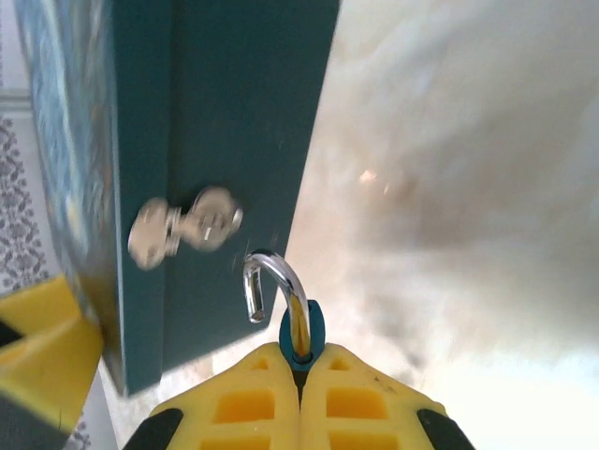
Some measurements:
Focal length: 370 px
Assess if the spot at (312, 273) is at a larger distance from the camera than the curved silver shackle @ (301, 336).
Yes

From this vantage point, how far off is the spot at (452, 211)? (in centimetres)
10.8cm

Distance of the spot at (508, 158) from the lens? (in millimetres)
94mm

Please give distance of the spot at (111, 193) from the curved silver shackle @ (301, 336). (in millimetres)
64mm

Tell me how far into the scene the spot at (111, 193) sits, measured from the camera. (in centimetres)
10.0cm

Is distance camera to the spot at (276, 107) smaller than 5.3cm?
No

